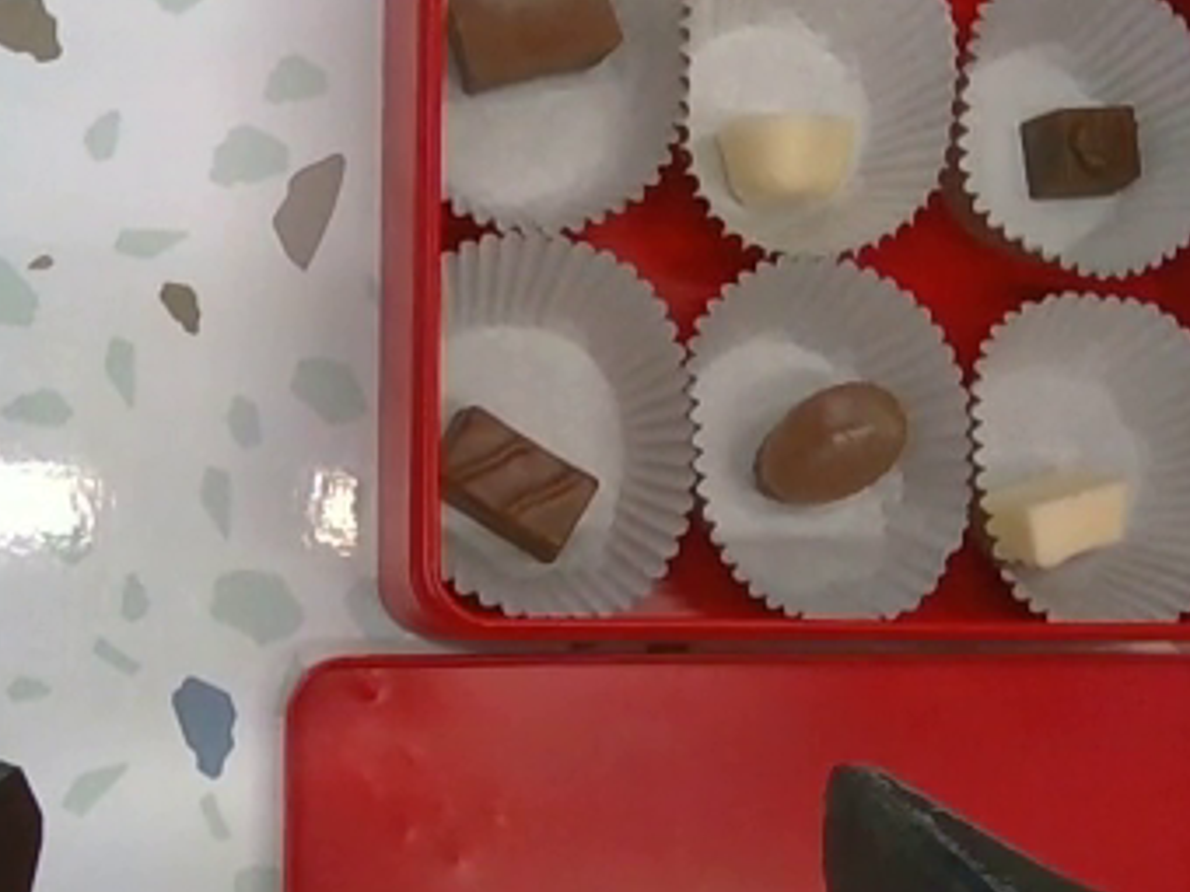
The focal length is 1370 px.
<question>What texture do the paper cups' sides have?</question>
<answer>Pleated, with ruffled edges</answer>
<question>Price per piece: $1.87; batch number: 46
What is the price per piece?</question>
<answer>The price per piece is $1.87.</answer>
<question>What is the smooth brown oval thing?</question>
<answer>A chocolate</answer>
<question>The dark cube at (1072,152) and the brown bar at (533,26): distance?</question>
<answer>~0.134 m</answer>
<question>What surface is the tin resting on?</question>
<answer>A white speckled terrazzo-look surface</answer>
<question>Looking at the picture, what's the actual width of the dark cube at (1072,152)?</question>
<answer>~0.026 m</answer>
